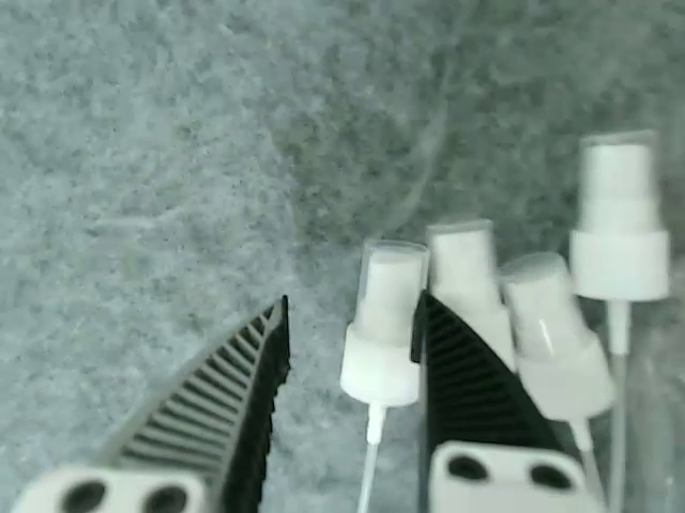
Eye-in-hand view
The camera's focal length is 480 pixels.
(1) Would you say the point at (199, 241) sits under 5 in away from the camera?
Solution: No
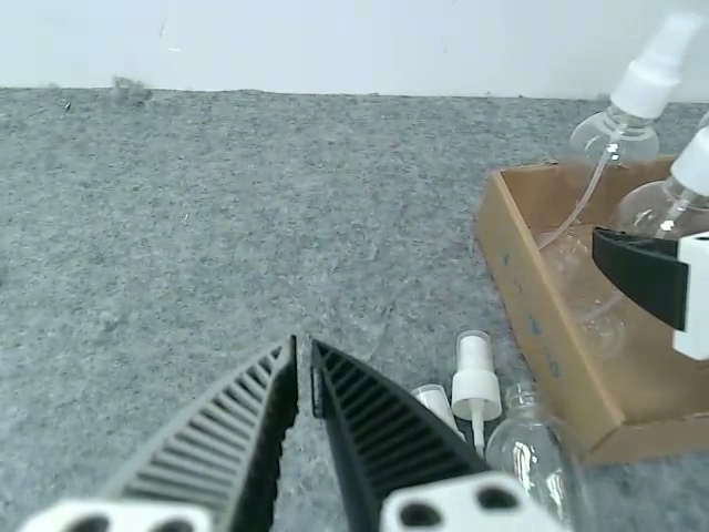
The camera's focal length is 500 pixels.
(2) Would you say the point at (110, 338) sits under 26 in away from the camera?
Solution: Yes
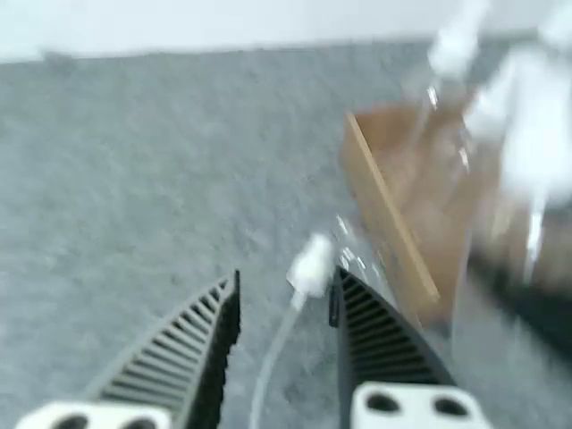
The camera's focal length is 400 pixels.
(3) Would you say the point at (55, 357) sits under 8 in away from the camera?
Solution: No
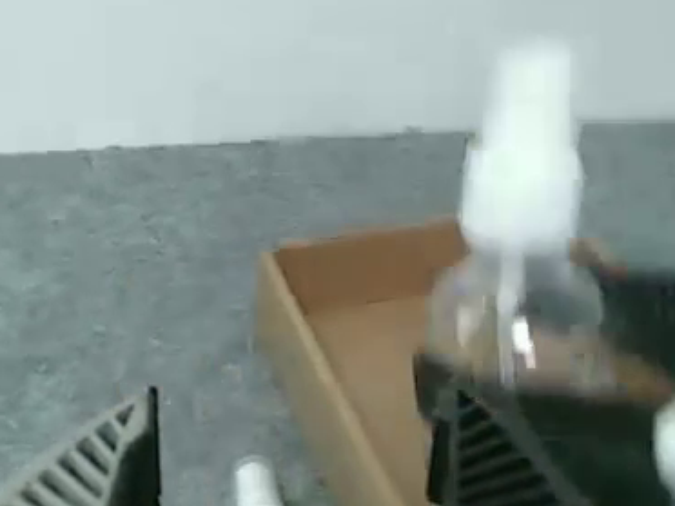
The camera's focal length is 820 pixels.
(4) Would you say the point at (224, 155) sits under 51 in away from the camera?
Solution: Yes
